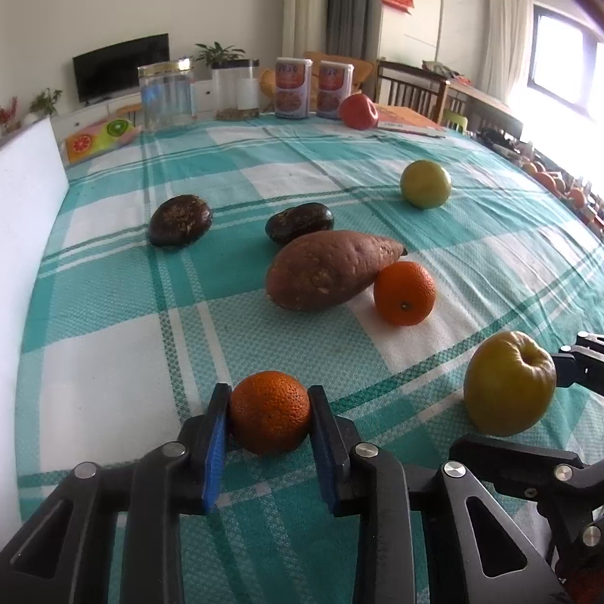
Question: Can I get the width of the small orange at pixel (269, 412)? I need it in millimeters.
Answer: About 29 mm, judging by the image.

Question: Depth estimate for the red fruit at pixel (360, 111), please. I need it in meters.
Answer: I'd say 0.384 m.

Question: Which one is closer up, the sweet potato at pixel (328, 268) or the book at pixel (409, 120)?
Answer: Closer: the sweet potato

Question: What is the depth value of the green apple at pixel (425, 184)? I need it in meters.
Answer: Around 0.219 m.

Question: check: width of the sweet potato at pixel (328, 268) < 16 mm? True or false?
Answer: False.

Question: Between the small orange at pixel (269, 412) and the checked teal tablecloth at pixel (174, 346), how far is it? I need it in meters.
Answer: Around 0.068 m, point to point.

